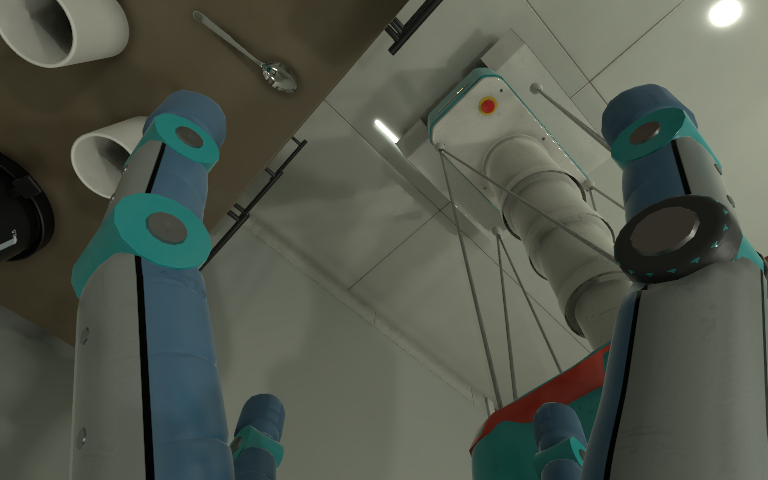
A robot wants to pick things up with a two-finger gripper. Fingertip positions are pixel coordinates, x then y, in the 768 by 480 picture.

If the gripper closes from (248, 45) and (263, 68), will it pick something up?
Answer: No

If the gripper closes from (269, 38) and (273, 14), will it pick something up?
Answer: No

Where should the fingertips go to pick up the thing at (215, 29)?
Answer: [[251, 68], [260, 45]]

